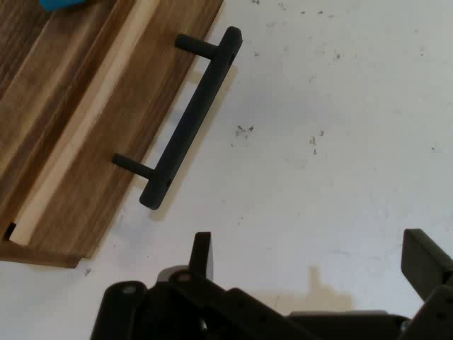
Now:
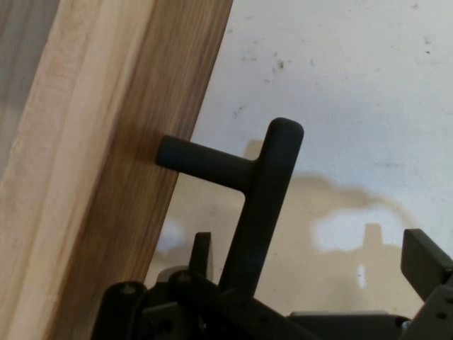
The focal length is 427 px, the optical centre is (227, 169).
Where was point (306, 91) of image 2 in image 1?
[352, 69]
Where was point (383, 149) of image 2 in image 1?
[394, 102]
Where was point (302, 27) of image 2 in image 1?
[352, 36]
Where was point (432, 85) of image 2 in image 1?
[425, 70]
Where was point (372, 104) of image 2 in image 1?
[390, 78]
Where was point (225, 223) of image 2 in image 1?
[298, 136]
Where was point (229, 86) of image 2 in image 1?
[308, 64]
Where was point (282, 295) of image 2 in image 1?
[328, 176]
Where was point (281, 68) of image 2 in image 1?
[338, 56]
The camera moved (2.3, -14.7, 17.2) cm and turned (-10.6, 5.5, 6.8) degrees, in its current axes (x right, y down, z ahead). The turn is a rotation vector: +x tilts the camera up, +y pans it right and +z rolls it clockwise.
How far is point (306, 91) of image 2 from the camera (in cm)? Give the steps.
Same point in image 1: (352, 69)
Lens distortion: small
With the camera's turn undone = (352, 69) rotated by (10.6, -5.5, -6.8) degrees = (297, -28)
Disparity in y = -28 − 91 = -119 px
Pixels from centre = -28 − 169 = -197 px
Depth = (focal length × move down − pixels from centre × move ahead) / disparity = (427 × (-14.7) − (-197) × 17.2) / (-119) = (-6276.9 − (-3388.4)) / (-119) = -2888.5 / (-119) = 24.3 cm
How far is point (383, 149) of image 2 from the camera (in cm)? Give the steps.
Same point in image 1: (394, 102)
Lens distortion: small
With the camera's turn undone = (394, 102) rotated by (10.6, -5.5, -6.8) degrees = (342, 4)
Disparity in y = 4 − 149 = -145 px
Pixels from centre = 4 − 169 = -165 px
Depth = (focal length × move down − pixels from centre × move ahead) / disparity = (427 × (-14.7) − (-165) × 17.2) / (-145) = (-6276.9 − (-2838)) / (-145) = -3438.9 / (-145) = 23.7 cm
